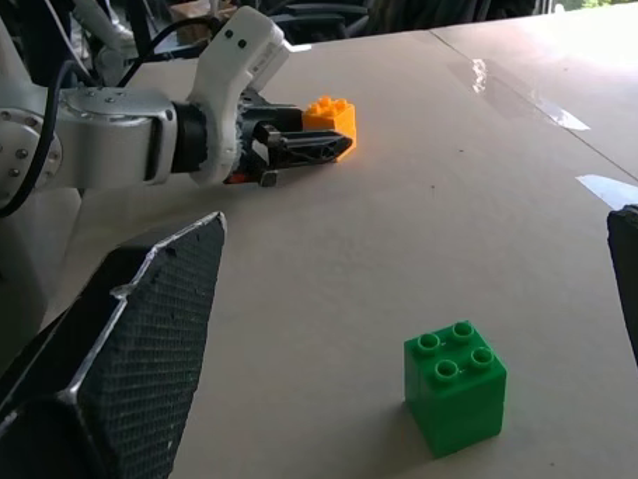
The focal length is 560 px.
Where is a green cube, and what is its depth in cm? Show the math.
Location: (455, 375)
Opposite edges: (434, 333), (478, 439)
Span in pixels = √((478 - 434)² + (439 - 333)²) = 115 px
Real span ≈ 4.7 cm
Distance from the camera = focal length × real span / span in pixels = 560 × 4.7 / 115 = 22.9 cm
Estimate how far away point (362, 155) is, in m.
0.454
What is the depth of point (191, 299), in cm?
8.5
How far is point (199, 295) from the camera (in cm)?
8.8
